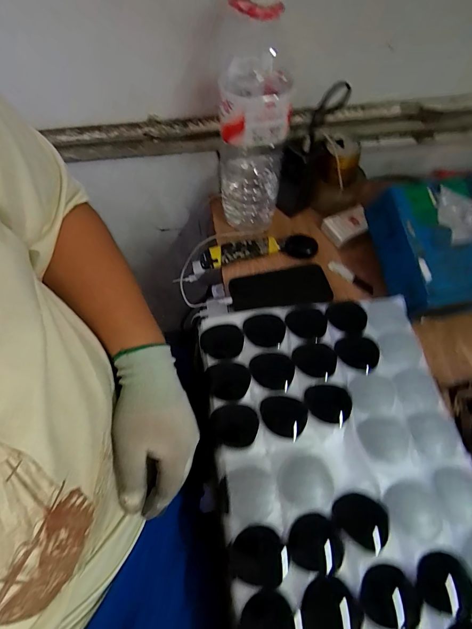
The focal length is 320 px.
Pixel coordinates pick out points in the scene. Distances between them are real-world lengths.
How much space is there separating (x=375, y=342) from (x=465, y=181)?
329mm

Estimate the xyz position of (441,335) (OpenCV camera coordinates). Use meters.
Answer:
(0.321, 0.033, 0.494)

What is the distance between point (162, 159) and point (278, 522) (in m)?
0.577

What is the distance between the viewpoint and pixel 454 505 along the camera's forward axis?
318 mm

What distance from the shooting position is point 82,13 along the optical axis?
1.410ft

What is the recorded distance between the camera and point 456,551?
0.990 feet

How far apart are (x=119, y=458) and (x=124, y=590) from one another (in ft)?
0.598

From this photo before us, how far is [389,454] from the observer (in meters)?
0.343

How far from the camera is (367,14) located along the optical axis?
399 mm

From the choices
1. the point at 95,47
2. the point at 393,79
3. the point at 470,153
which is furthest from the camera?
the point at 470,153

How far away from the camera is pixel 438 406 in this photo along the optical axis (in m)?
0.368

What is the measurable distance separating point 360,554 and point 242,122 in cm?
51.4

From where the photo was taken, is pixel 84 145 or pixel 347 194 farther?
pixel 347 194

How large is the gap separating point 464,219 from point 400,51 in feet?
0.937

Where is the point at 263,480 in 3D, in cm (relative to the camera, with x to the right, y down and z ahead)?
(2.8, 17.2, 32.7)

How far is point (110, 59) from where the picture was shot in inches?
18.39

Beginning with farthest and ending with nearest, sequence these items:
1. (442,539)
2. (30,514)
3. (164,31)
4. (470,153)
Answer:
(470,153) > (164,31) > (442,539) > (30,514)

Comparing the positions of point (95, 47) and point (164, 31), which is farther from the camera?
point (164, 31)

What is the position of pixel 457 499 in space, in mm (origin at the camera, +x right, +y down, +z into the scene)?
(225, 188, 321)

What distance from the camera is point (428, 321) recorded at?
49.7cm

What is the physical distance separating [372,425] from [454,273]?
25.6 centimetres

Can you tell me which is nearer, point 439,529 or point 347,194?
point 439,529

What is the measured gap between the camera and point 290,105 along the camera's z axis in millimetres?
411
